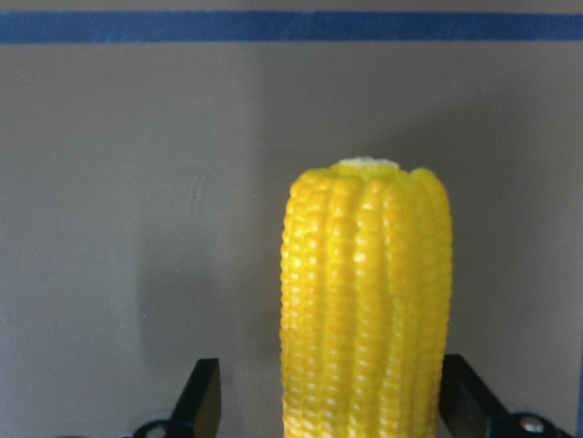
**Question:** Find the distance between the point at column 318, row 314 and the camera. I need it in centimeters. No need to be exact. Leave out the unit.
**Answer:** 12

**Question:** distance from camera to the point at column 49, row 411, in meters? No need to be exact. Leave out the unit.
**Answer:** 0.15

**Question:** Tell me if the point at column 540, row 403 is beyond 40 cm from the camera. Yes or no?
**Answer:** No.

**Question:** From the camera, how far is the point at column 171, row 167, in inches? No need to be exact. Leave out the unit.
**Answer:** 6

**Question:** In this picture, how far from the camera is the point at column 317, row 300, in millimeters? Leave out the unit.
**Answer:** 115

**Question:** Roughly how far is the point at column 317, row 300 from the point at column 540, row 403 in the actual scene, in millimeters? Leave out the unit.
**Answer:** 129

